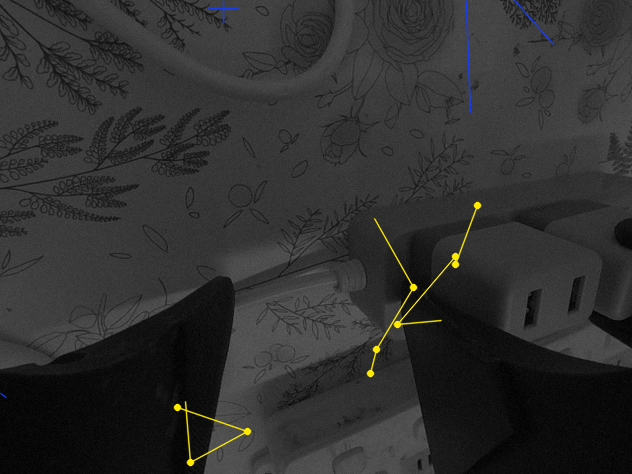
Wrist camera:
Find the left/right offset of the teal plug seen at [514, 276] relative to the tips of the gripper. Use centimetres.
5.6 cm right
